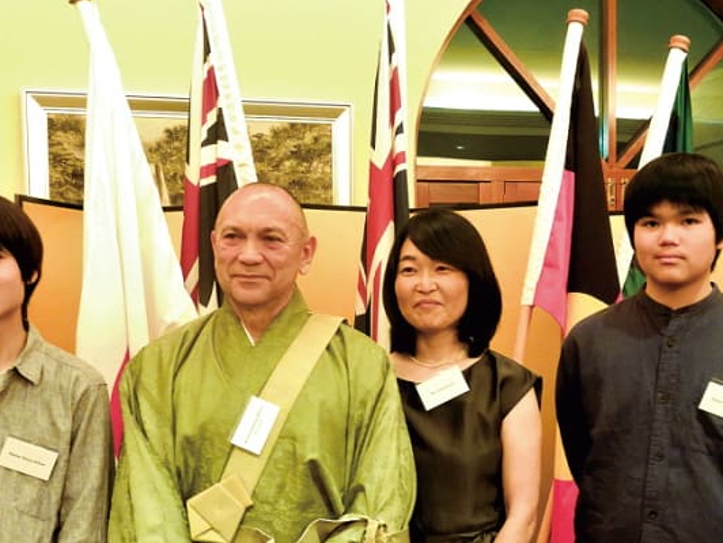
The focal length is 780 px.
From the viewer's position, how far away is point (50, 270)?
2505 millimetres

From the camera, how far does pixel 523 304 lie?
2.36 metres

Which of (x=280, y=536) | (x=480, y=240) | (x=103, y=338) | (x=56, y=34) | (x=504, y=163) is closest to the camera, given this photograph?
(x=280, y=536)

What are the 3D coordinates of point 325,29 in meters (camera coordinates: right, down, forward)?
(-0.14, -0.95, 3.13)

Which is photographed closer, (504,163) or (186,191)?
(186,191)

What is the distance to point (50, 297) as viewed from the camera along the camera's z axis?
8.30 ft

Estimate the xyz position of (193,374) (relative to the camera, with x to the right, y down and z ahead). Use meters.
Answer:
(-0.32, 0.20, 1.47)

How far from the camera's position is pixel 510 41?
3.54 m

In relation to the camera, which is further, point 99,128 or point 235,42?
point 235,42

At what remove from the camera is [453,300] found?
5.39ft

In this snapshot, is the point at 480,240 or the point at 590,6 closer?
the point at 480,240

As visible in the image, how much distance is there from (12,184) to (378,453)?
6.58 feet

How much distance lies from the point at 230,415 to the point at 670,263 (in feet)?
2.94

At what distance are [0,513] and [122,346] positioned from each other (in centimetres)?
69

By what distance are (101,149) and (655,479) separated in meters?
1.56

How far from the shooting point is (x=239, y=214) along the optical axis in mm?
1485

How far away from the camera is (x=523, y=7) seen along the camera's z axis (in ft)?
11.7

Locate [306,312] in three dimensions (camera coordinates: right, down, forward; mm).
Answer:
(-110, 82, 1561)

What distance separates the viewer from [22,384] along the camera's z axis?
4.69 feet

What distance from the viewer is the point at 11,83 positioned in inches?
111

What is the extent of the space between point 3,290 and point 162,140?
1631 mm

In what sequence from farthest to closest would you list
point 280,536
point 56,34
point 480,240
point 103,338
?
point 56,34, point 103,338, point 480,240, point 280,536

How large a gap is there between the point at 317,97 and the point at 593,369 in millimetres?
1840
